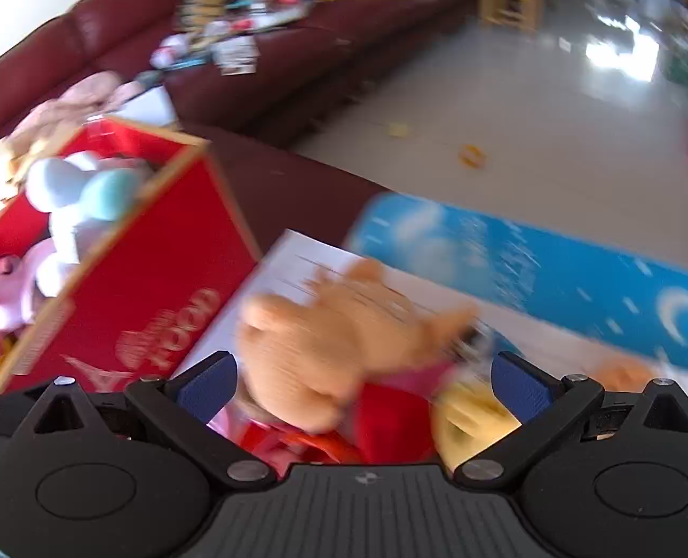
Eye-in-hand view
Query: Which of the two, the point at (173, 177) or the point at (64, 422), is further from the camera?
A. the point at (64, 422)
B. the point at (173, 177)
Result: B
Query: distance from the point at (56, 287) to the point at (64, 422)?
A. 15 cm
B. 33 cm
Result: B
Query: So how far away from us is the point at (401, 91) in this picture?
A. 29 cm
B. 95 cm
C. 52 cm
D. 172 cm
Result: D
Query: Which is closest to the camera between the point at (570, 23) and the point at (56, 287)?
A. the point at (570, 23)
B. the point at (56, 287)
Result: B
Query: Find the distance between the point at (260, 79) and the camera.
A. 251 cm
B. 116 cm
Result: B
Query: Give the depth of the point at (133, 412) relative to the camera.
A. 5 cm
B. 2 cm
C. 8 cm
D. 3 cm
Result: C
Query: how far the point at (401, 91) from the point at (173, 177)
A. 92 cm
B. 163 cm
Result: B
